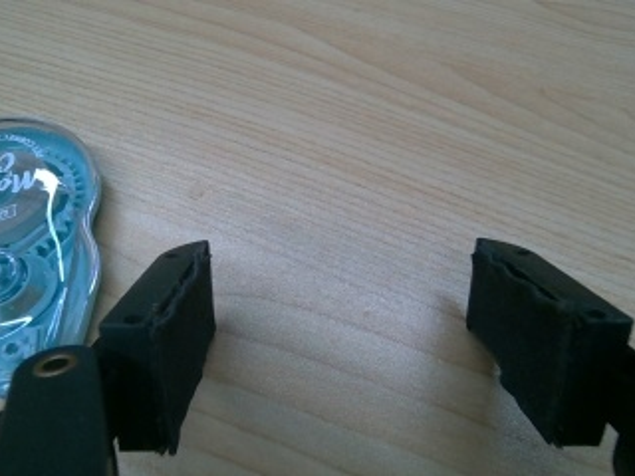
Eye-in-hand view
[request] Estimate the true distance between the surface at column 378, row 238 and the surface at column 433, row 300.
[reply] 23 mm
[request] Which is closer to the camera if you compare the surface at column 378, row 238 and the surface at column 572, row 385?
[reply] the surface at column 572, row 385
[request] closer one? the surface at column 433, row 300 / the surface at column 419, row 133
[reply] the surface at column 433, row 300
